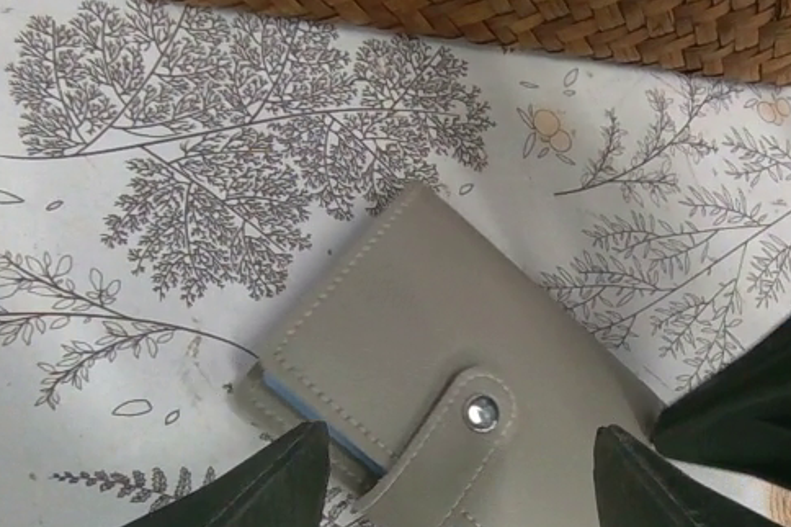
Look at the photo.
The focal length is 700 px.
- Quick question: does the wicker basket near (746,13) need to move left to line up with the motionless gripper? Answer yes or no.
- yes
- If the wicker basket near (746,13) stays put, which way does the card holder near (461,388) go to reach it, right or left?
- right
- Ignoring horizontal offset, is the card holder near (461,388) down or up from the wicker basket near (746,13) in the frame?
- down
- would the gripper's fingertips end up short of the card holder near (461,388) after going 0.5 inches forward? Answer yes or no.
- yes
